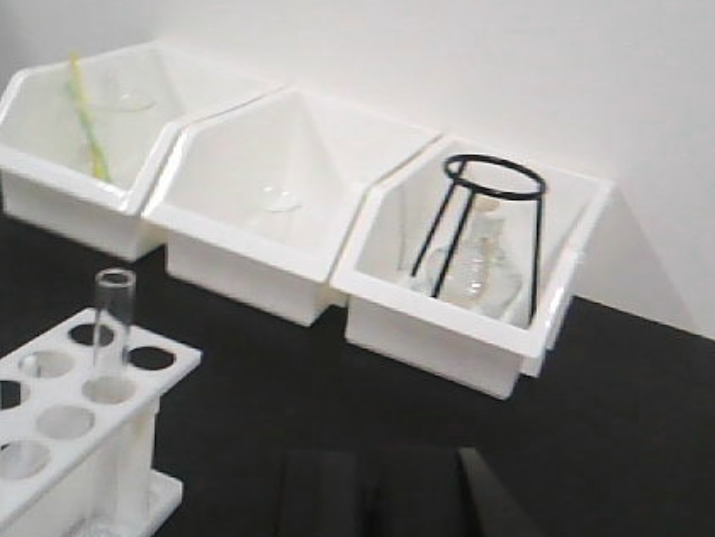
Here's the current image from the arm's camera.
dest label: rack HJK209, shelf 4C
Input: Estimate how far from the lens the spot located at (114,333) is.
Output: 0.373 m
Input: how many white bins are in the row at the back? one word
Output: Three
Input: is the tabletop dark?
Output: Yes, it's black.
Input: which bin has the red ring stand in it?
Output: The ring stand is black, not red, and it's in the rightmost bin.
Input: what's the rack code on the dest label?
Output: HJK209
